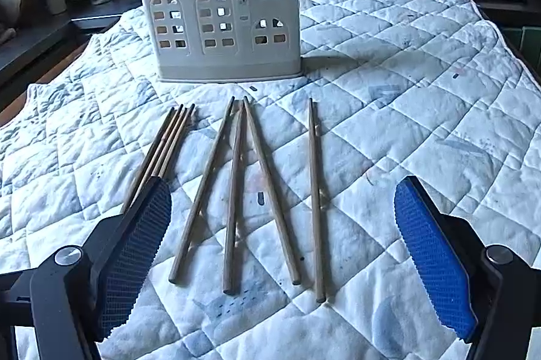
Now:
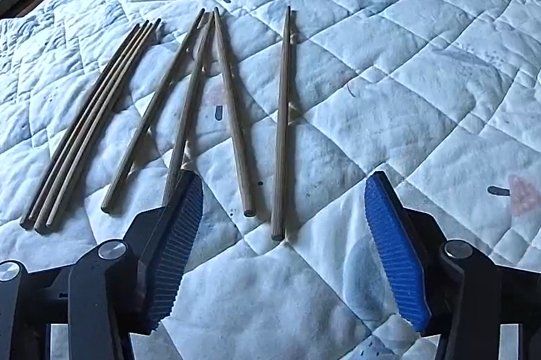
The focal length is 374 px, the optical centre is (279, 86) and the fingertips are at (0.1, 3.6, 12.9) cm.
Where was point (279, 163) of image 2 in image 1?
[316, 243]
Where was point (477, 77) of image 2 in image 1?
[473, 163]
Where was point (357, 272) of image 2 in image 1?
[382, 323]
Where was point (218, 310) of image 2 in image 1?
[280, 357]
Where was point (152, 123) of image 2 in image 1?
[202, 206]
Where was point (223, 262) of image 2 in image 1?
[279, 321]
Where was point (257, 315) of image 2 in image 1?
[310, 359]
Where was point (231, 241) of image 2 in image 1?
[282, 304]
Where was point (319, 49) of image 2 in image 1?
[340, 141]
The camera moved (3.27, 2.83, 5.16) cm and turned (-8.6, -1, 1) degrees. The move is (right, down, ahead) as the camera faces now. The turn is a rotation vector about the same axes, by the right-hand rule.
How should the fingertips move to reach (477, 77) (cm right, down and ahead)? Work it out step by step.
In image 1: (473, 163)
Lens distortion: too large to triangulate
Depth ≈ 25.2 cm
Right of the camera ≈ 14.9 cm
Down from the camera ≈ -0.7 cm
From the fingertips = (right, down, depth) - fingertips = (14.9, -0.7, 25.2) - (0.1, 3.6, 12.9) = (14.8, -4.3, 12.3) cm
Is that point where the fingertips would close? no
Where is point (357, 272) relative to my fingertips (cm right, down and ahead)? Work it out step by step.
In image 1: (382, 323)
Lens distortion: too large to triangulate
Depth ≈ 15.3 cm
Right of the camera ≈ 3.6 cm
Down from the camera ≈ 8.5 cm
From the fingertips = (right, down, depth) - fingertips = (3.6, 8.5, 15.3) - (0.1, 3.6, 12.9) = (3.5, 4.9, 2.4) cm
Is that point where the fingertips would close? no
